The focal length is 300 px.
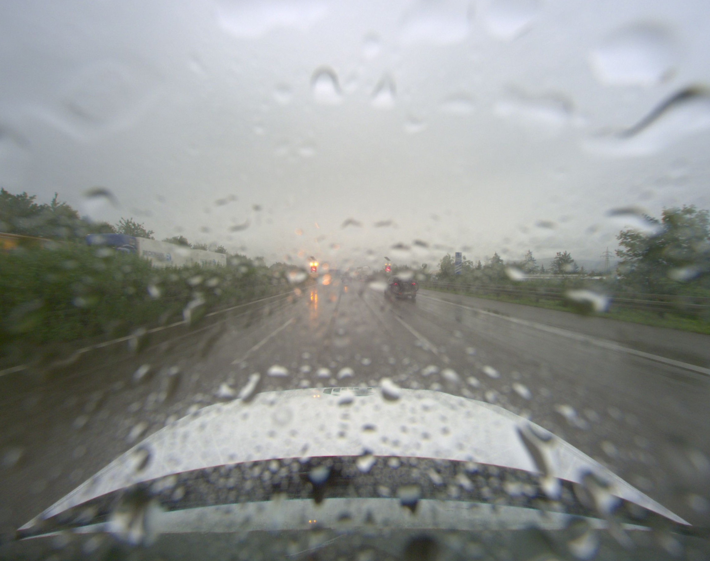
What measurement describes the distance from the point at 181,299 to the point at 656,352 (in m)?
13.6

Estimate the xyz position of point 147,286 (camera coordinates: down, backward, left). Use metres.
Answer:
(0.19, -9.71, 6.95)

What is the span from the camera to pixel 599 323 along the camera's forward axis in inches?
378

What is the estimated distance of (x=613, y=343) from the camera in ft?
22.0

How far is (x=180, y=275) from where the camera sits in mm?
12207

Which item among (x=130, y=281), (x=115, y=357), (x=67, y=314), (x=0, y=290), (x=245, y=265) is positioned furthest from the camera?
(x=245, y=265)

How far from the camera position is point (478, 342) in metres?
6.77

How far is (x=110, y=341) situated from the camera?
7.00 metres

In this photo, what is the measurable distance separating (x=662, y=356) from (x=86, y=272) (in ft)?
42.1

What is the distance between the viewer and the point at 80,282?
7.21 m

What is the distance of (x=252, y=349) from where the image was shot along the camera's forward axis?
20.5 ft

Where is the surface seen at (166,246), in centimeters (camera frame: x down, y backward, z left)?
(-293, -2509, 1633)

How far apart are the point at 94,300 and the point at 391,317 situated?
14585 mm

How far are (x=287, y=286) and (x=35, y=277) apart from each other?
1026 inches

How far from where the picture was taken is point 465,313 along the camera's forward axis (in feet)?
98.5

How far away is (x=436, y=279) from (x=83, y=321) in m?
28.0

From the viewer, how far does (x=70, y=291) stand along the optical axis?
698 centimetres

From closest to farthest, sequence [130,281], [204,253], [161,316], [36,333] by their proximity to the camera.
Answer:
1. [36,333]
2. [130,281]
3. [161,316]
4. [204,253]

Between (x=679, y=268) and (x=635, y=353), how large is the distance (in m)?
16.6

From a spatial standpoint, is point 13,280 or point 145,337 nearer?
point 13,280

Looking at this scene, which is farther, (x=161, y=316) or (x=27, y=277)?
(x=161, y=316)

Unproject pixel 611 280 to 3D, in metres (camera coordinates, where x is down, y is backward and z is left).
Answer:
(-0.05, -18.28, -15.13)
